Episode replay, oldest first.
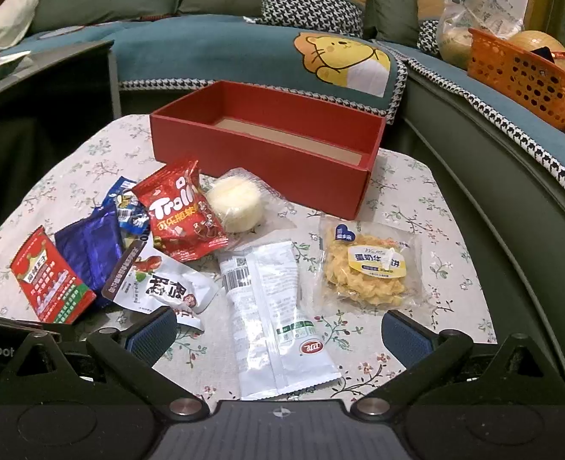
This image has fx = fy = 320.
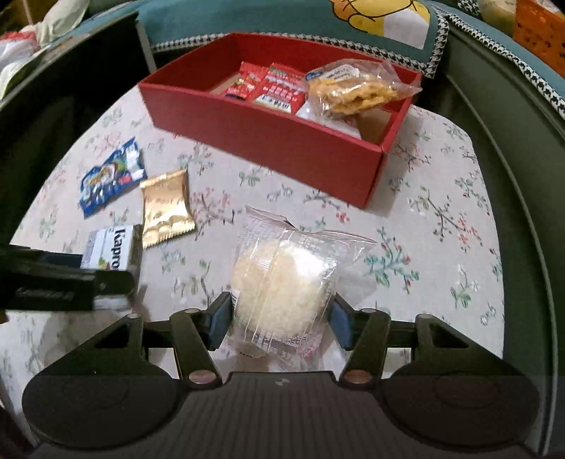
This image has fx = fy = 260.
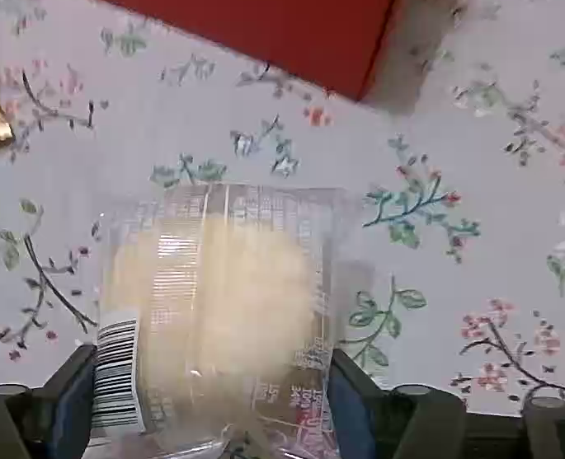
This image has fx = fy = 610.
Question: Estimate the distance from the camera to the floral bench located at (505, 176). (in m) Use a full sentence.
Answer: In this image, the depth of the floral bench located at (505, 176) is roughly 0.253 meters.

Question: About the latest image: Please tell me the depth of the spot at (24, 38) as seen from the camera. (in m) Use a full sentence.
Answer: Seen from the camera, the spot at (24, 38) lies at a depth of 0.260 meters.

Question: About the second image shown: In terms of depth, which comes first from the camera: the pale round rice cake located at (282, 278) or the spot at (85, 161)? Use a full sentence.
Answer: Between the pale round rice cake located at (282, 278) and the spot at (85, 161), the one that comes first in depth is the pale round rice cake located at (282, 278).

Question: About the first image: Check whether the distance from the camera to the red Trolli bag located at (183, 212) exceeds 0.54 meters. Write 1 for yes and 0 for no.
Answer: 0

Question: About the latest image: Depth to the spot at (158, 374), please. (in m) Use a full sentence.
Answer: The distance between the lens and the spot at (158, 374) is 0.123 meters.

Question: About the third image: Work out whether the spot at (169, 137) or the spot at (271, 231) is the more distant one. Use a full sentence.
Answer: Comparing how far the spot at (169, 137) and the spot at (271, 231) are from the camera, the farther is the spot at (169, 137).

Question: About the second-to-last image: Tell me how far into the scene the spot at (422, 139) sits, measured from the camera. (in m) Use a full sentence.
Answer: The spot at (422, 139) sits 0.272 meters from the camera.

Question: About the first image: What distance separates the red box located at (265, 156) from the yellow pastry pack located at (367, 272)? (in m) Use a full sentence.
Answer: Measured in 3D, the distance from the red box located at (265, 156) to the yellow pastry pack located at (367, 272) is 0.172 meters.

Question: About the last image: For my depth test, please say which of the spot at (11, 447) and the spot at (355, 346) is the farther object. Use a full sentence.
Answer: Between the spot at (11, 447) and the spot at (355, 346), the greater distance from the camera belongs to the spot at (355, 346).

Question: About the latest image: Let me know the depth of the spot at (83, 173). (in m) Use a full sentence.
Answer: The depth of the spot at (83, 173) is 0.229 meters.

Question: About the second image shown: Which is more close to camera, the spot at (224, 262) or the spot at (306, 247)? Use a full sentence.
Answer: Of the spot at (224, 262) and the spot at (306, 247), nearest the camera position is the spot at (306, 247).

